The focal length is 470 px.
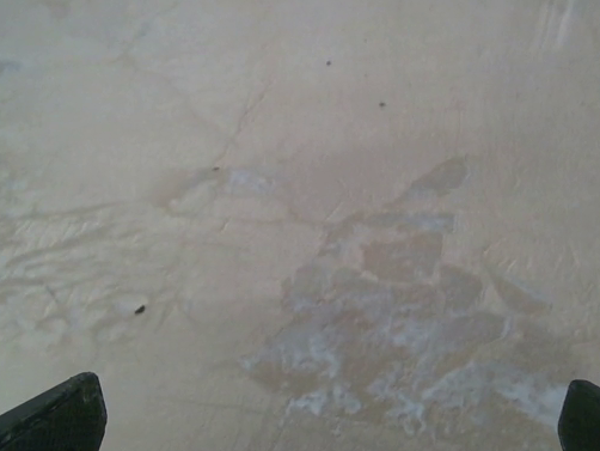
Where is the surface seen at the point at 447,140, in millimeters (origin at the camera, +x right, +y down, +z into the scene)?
(62, -35, 194)

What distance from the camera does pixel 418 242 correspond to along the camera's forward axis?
0.167 meters

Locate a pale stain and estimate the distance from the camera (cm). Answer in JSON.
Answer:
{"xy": [403, 320], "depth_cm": 15.0}

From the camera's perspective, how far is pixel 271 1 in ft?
0.899

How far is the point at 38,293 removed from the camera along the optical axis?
17.3 centimetres

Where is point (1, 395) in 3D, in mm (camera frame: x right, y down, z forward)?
(-94, 54, 151)

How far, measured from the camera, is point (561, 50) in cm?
22.0

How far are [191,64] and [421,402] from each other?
197 millimetres

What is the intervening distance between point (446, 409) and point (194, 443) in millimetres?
74

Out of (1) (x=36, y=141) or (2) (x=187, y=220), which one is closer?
(2) (x=187, y=220)

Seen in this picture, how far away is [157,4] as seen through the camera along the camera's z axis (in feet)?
0.937

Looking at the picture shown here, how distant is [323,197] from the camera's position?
18.4 centimetres

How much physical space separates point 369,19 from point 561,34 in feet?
0.316

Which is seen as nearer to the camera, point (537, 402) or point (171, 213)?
point (537, 402)

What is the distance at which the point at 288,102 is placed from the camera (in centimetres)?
22.0

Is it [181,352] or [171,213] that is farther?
[171,213]

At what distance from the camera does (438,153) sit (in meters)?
0.191

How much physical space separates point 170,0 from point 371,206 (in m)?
0.195
